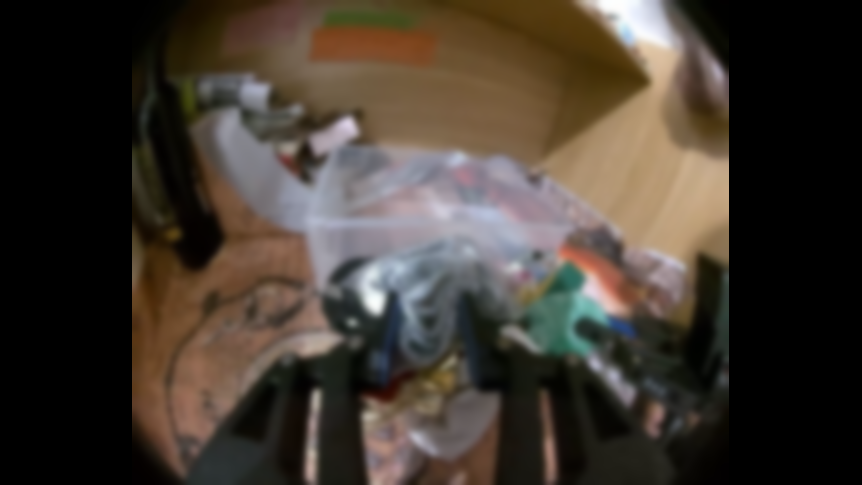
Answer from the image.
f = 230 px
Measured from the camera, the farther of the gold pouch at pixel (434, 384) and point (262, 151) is point (262, 151).
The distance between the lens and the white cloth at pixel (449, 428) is 9 centimeters.
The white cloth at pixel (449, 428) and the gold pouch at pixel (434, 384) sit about 4 centimeters from each other.
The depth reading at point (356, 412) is 5 centimeters.
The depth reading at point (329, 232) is 14 centimeters.
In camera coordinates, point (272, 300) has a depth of 16 centimeters.
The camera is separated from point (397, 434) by 10 centimeters.
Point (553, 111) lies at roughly 41 centimeters from the camera.
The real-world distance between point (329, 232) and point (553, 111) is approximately 54 centimeters.
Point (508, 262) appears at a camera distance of 22 centimeters.
